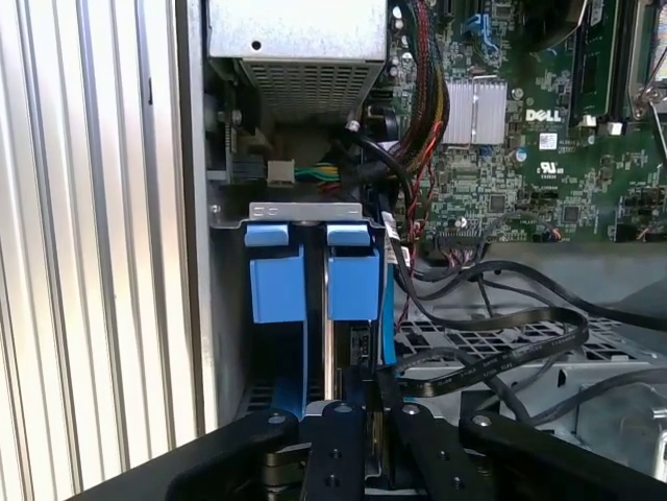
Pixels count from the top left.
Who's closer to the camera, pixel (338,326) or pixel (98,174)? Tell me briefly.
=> Checking pixel (338,326) against pixel (98,174), the one with less depth is pixel (338,326).
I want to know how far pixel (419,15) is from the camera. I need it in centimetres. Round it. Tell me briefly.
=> The camera sees pixel (419,15) at a depth of 21 cm.
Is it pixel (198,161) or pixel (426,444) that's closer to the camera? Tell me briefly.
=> Of pixel (198,161) and pixel (426,444), the one in front from the camera's view is pixel (426,444).
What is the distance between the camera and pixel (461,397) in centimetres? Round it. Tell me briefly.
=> Looking through the camera, pixel (461,397) is about 24 cm away.
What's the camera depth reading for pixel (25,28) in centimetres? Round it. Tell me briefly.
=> Pixel (25,28) lies at roughly 28 cm from the camera.
